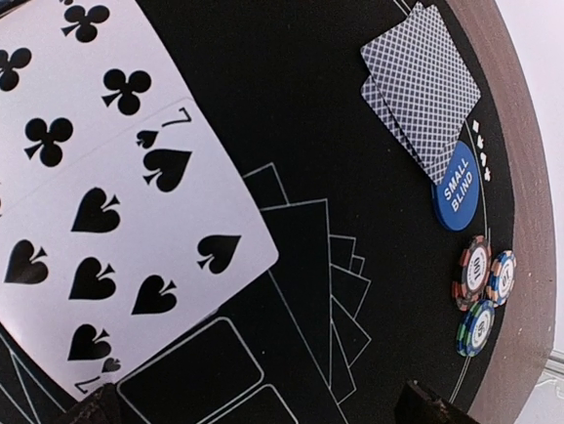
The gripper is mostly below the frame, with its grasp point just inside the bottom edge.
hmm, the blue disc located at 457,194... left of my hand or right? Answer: Right
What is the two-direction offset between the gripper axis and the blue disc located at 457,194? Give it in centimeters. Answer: Right: 10.4 centimeters, up: 4.3 centimeters
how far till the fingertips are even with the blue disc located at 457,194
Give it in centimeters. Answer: Around 8.6 centimeters
